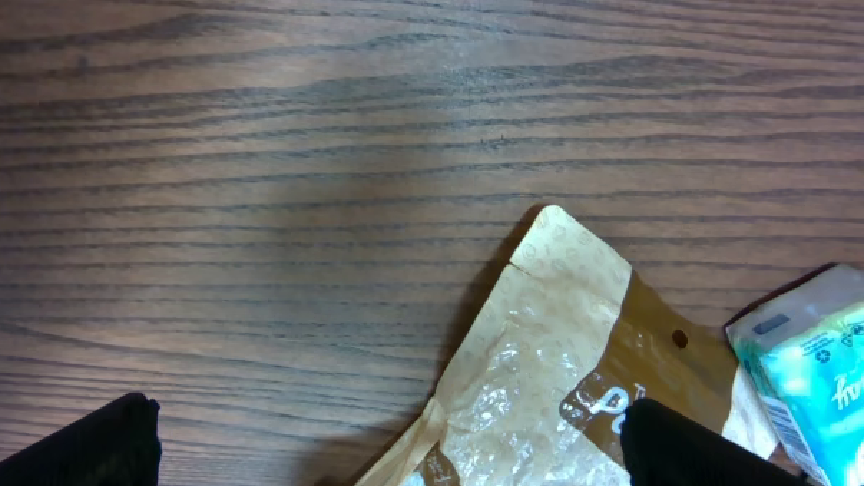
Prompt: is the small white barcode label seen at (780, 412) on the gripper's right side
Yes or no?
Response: yes

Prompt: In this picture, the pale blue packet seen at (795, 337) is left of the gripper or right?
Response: right

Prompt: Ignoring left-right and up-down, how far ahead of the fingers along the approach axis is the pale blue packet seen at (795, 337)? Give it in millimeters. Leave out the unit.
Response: 66

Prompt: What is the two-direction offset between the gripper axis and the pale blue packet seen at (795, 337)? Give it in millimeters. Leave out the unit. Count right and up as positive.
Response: 141, -26

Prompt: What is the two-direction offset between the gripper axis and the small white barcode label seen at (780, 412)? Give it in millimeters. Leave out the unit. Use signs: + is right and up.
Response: 147, -61

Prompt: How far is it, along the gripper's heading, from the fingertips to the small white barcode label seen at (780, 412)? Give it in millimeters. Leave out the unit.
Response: 66

